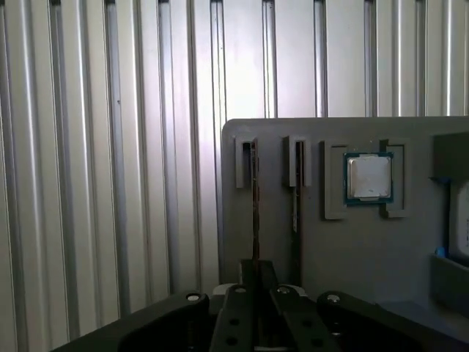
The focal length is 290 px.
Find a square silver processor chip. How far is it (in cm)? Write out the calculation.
Position in the image: (368, 170)
Edges: (369, 154), (369, 199)
Apparent size = 199 - 154 = 45 px
True size ≈ 3.3 cm
Distance = focal length · true size / apparent size = 290 · 3.3 / 45 = 21.3 cm
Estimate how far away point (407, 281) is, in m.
0.223
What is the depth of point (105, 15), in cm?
21.5
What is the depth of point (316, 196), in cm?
21.6
